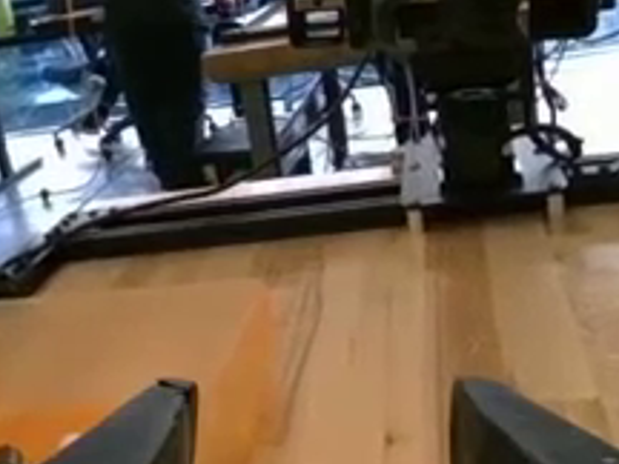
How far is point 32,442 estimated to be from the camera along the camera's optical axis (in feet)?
1.648

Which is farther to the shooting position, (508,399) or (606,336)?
(606,336)

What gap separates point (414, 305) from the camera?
605 millimetres

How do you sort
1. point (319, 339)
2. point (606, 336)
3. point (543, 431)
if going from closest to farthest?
point (543, 431) < point (606, 336) < point (319, 339)

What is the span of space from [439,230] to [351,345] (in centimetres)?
20.0

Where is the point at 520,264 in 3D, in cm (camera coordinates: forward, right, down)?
(64.2, 14.1, 2.3)

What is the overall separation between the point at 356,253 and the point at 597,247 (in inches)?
6.82

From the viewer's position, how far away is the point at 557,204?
0.719 metres

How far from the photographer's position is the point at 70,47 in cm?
455.0

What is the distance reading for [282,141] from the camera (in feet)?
7.610

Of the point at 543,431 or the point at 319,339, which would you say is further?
the point at 319,339

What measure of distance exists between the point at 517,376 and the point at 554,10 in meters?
0.221

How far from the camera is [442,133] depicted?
0.749m

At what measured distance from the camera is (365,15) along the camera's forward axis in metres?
0.572

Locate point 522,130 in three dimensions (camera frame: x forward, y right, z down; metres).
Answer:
(0.744, 0.165, -0.079)

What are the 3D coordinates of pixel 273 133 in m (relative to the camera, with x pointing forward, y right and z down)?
(2.095, -0.084, -0.220)

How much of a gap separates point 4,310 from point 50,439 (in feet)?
0.277

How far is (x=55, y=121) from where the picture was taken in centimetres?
476.2

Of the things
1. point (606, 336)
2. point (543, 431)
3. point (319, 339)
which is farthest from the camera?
point (319, 339)

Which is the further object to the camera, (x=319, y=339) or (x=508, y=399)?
(x=319, y=339)

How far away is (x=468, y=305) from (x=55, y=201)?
373.5cm

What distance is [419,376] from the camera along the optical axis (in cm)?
51.5

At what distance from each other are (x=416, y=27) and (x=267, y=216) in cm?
25.8
